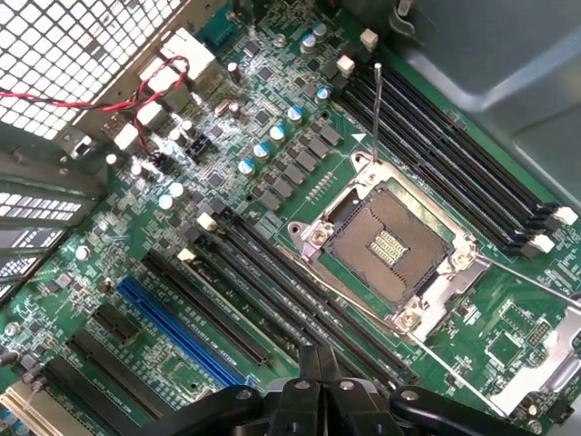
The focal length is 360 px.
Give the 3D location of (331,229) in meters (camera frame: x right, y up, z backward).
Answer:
(0.024, -0.004, -0.208)

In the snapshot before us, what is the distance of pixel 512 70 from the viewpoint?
16.9 centimetres

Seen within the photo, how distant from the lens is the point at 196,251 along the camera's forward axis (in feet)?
0.68

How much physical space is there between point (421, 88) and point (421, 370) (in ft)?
0.55

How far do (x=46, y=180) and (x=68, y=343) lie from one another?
0.305ft

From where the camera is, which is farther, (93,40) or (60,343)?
(60,343)

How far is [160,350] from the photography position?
0.21m

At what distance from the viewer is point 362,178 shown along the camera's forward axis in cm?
20.8

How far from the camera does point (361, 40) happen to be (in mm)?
199

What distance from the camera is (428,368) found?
209 millimetres

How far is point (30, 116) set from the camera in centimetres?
15.1

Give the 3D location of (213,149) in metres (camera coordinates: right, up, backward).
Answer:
(-0.045, 0.043, -0.211)

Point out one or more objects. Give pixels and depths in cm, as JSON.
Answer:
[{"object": "empty CPU socket", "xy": [392, 243], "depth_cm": 21.1}]

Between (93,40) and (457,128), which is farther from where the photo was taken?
(457,128)

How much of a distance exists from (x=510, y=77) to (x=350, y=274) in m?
0.13

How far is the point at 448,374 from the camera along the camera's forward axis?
0.685 ft

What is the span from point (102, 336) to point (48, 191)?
92 millimetres
